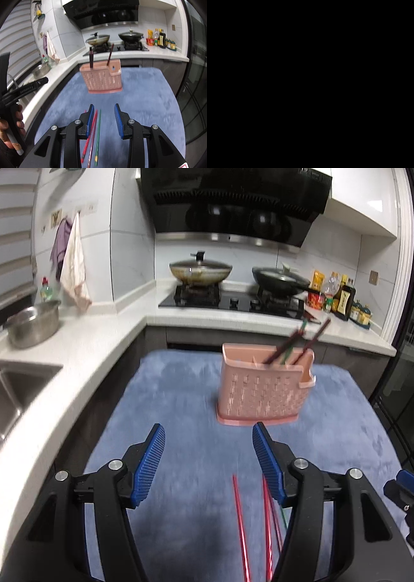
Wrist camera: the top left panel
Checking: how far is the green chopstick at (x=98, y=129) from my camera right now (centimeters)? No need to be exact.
27

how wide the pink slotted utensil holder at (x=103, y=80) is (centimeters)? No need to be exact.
18

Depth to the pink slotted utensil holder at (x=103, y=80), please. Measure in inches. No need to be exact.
15

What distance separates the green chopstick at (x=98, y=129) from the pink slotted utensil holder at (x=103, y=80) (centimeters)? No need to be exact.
21

